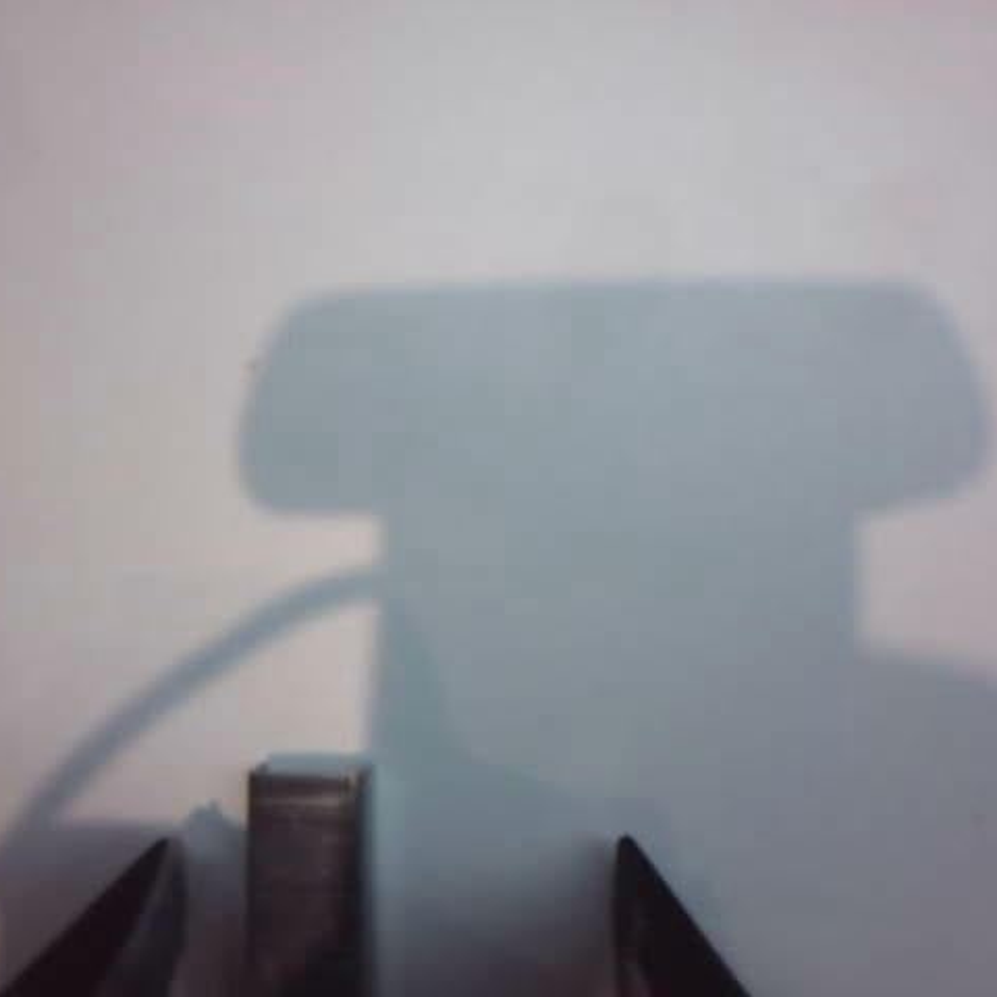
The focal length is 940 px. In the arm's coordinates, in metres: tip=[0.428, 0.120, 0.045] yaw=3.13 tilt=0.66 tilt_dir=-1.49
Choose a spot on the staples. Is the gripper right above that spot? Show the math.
Staples: pixel (306, 885)
Going straight down, the gripper lands at: (405, 847)
Offset right in the picture: about -0.009 m
Offset up in the picture: about -0.003 m
Picture right, in the arm's axes = (cos(yaw), sin(yaw)) = (cos(3.13), sin(3.13)) = (-1.000, 0.012)
Picture up, in the arm's axes = (-sin(yaw), cos(yaw)) = (-0.012, -1.000)
Move = offset right * picture right + offset up * picture up = -0.009 * (-1.000, 0.012) + (-0.003) * (-0.012, -1.000) = (0.009, 0.003) m
Target = tip + move = (0.428, 0.120) + (0.009, 0.003) = (0.437, 0.123) m
Length of the move = sqrt(0.009^2 + 0.003^2) = 0.009 m
Lined up (within 0.02 m)? 0.009 < 0.02, so yes
